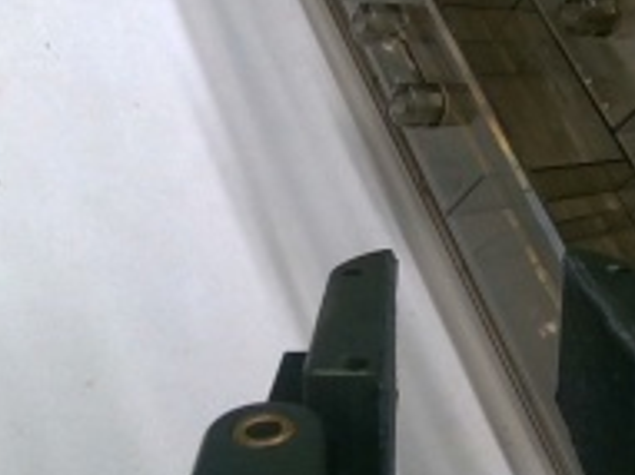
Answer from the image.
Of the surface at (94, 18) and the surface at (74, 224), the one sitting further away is the surface at (94, 18).
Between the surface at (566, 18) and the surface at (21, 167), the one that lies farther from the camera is the surface at (21, 167).
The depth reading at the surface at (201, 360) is 0.18 m.
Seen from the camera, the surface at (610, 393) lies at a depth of 0.08 m.
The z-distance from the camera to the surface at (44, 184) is 0.19 m.
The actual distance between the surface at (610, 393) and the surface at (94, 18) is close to 0.19 m.
